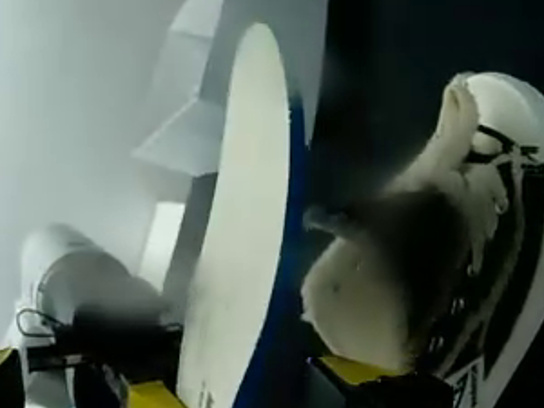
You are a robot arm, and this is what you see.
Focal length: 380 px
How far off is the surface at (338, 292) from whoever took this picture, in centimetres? Its depth is about 20.4 cm.
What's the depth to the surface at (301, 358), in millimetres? 333 mm from the camera.
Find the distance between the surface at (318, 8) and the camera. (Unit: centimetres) About 45.5 cm from the camera.
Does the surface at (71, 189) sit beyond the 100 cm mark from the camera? yes
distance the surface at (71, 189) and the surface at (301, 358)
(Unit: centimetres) I get 133.5 cm.
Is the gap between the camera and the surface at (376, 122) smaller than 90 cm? yes
